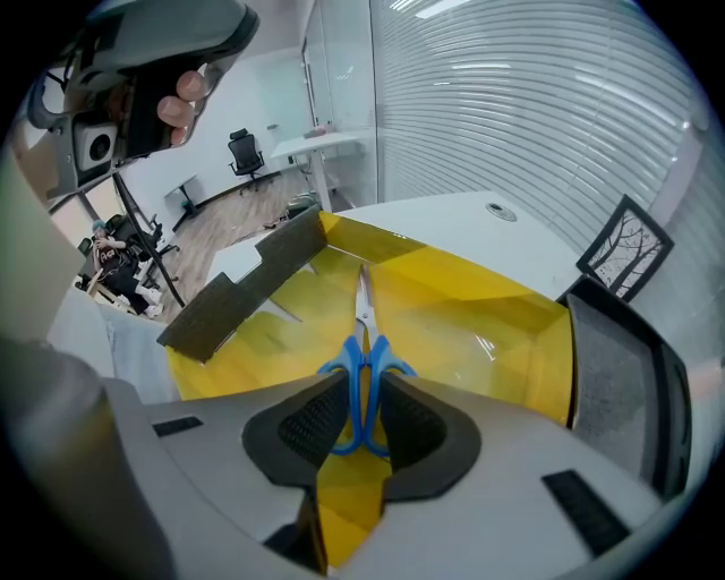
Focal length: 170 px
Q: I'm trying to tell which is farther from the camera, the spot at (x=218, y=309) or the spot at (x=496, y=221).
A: the spot at (x=496, y=221)
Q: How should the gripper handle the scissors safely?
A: Hold them firmly by the handles and keep the blades pointed away from people.
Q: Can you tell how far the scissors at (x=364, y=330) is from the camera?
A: about 13.9 cm
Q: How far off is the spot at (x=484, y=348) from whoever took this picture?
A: about 12.1 cm
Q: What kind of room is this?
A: It looks like an office with white desks, a wood-look floor and a black swivel chair.
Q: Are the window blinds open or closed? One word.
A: Closed
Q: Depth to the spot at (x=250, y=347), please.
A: about 13.2 cm
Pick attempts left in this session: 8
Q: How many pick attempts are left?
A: There are 8 pick attempts left.
